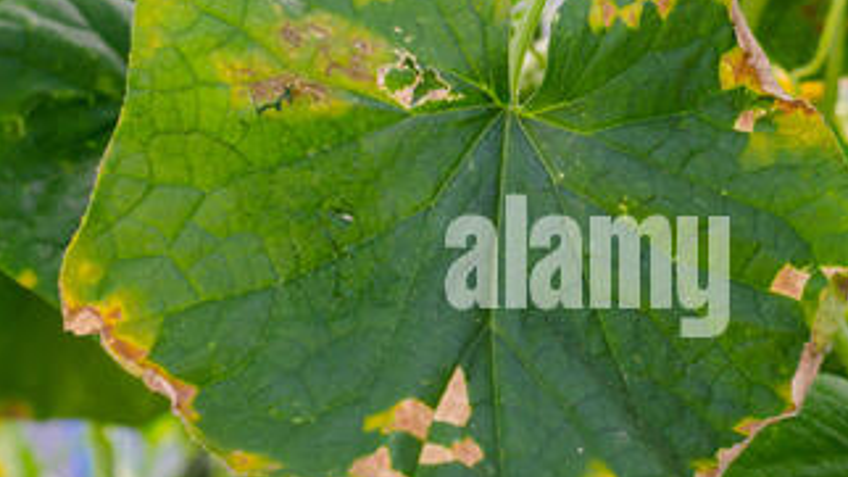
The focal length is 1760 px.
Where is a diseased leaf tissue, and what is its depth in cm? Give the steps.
Position in the image: (362, 299)
Endpoints: (132, 85), (780, 409)
Size in pixels = √((780 - 132)² + (409 - 85)²) = 724 px
Real size ≈ 14.4 cm
Distance = focal length · real size / size in pixels = 1760 · 14.4 / 724 = 35.0 cm
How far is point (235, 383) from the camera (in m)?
0.341
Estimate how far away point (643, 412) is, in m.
0.350
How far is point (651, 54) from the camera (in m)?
0.363
